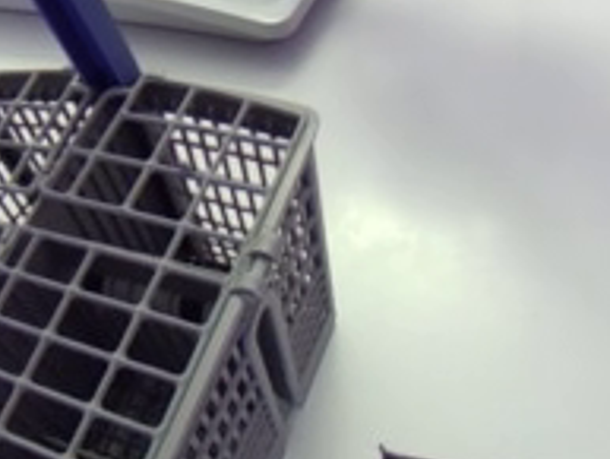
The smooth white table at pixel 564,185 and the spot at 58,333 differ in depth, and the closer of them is the spot at 58,333.
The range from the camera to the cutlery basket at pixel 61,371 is 18.6cm.
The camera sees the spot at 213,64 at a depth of 41.9cm.
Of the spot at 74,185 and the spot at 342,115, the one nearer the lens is the spot at 74,185.
